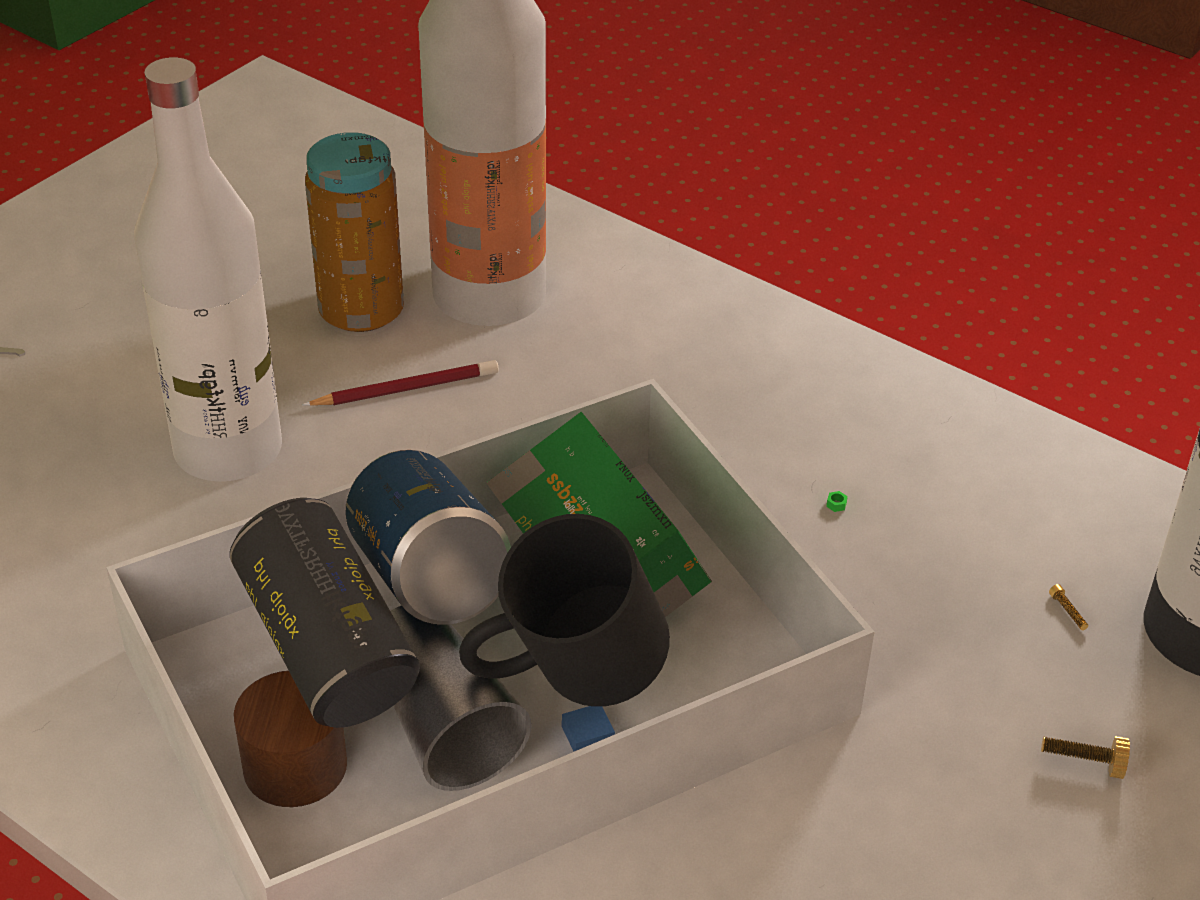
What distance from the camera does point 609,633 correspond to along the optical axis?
3.395 feet

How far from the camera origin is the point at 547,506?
1197 millimetres

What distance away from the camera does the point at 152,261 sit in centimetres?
119.5

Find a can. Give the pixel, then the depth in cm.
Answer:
[323, 612], 105.9 cm

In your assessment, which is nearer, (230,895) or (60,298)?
(230,895)

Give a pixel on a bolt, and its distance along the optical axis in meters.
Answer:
(1093,752), 1.131 meters

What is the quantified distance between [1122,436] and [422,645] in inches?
55.96

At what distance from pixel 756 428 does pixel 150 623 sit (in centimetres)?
44.7

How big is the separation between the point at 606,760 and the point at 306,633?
0.181m

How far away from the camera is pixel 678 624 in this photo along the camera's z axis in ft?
3.995

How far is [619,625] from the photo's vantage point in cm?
103.7

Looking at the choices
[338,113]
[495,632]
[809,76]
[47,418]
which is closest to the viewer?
[495,632]

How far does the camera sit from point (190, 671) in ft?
3.876

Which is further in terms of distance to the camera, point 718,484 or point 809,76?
point 809,76

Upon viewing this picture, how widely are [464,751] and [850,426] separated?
0.402m

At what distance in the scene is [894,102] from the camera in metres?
2.878

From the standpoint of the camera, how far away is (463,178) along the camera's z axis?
1.358 metres

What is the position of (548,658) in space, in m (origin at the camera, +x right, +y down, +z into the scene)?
(-0.029, 0.116, 1.056)

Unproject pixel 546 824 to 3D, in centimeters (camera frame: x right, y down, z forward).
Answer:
(-3.0, 21.1, 107.2)
